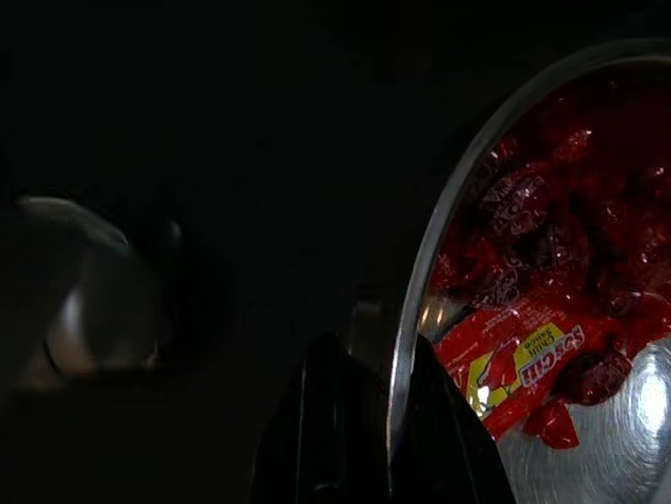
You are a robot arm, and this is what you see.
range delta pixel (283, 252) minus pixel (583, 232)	16.6 inches
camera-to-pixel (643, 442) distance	7.0 inches
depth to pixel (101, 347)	9.8 inches
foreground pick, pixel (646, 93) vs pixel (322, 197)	Pixel (646, 93)
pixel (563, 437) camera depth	6.6 inches
